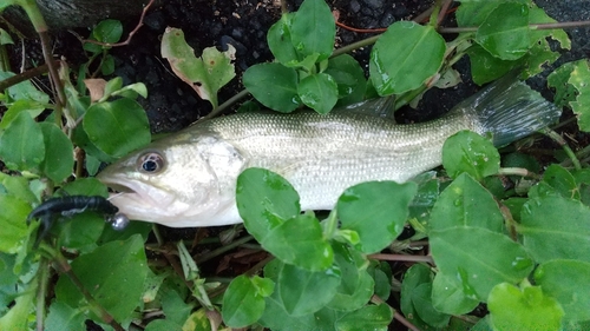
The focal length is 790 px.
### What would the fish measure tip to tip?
Roughly 26.1 cm.

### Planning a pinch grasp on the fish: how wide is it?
Just about 5.4 cm.

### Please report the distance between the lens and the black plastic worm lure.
About 38.0 cm from the camera.

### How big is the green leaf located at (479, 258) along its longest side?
I make the green leaf located at (479, 258) about 4.6 cm.

